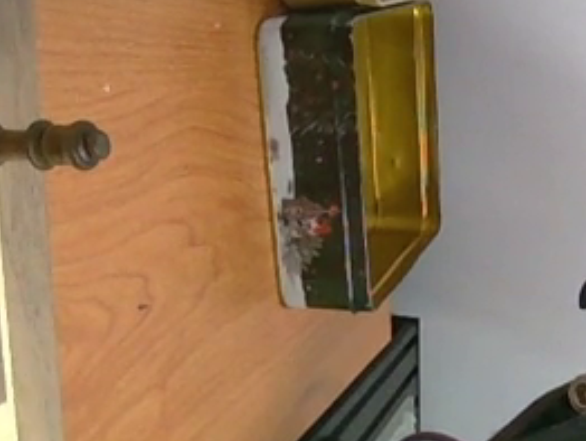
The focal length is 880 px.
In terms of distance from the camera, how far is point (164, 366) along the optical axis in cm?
40.8

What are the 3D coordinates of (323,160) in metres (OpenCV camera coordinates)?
(0.018, -0.033, 0.483)

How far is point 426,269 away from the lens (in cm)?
77.6

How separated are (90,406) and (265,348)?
15.9 centimetres

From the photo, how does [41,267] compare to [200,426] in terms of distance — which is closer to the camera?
[41,267]

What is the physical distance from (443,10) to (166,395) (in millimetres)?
440

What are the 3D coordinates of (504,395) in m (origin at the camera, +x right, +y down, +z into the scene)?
(0.192, 0.158, 0.776)

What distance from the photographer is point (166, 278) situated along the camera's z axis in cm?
40.7

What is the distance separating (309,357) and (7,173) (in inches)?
12.66

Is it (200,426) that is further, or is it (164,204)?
(200,426)

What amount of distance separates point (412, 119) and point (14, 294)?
39.8cm

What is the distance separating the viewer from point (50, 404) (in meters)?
0.300

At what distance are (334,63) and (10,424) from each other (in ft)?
0.840

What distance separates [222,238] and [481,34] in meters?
0.362

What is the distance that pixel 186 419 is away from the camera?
0.426 meters

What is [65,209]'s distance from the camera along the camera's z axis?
34.1 centimetres

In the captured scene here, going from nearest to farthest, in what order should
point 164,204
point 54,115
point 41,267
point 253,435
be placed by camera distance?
point 41,267 < point 54,115 < point 164,204 < point 253,435

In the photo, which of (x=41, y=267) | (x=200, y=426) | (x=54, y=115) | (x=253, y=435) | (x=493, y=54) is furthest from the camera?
(x=493, y=54)

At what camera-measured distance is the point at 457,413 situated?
0.800 m

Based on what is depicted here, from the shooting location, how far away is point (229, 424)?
46.8cm

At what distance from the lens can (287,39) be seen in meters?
0.470

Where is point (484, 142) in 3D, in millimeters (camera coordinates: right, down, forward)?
(163, -67, 730)

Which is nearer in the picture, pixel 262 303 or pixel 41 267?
pixel 41 267
